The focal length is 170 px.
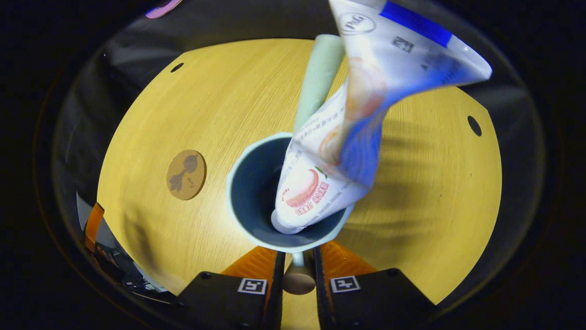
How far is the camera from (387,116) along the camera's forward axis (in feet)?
0.638

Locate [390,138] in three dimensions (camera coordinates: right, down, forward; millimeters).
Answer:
(129, -41, 185)

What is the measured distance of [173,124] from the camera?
0.782 feet

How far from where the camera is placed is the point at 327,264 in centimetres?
8.6

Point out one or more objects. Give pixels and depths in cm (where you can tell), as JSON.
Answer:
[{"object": "round coaster", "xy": [186, 174], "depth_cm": 20.1}, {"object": "cup", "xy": [258, 202]}]

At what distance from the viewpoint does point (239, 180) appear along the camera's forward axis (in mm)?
106

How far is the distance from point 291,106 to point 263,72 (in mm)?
113

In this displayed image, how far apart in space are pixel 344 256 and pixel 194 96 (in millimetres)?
363

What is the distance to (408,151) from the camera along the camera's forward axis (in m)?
0.176

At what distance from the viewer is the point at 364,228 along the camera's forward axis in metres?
0.155

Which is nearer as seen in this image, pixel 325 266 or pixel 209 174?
pixel 325 266

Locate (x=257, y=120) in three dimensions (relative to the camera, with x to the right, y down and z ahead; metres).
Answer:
(-0.050, -0.070, 0.217)

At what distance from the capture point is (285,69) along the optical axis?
0.246 meters

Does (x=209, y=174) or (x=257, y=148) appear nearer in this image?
(x=257, y=148)

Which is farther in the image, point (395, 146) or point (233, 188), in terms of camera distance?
point (395, 146)

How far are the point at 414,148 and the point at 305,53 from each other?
0.288 meters

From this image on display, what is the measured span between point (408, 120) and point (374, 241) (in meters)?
0.195

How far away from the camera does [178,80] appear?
0.291 m
